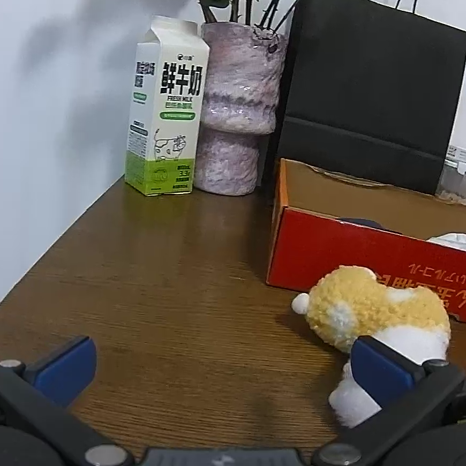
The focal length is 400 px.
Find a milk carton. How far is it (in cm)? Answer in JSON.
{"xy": [167, 109], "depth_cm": 47.3}
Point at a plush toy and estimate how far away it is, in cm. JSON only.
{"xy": [376, 307], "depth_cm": 23.7}
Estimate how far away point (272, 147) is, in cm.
56.2
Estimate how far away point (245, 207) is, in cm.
52.9
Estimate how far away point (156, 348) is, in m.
0.244
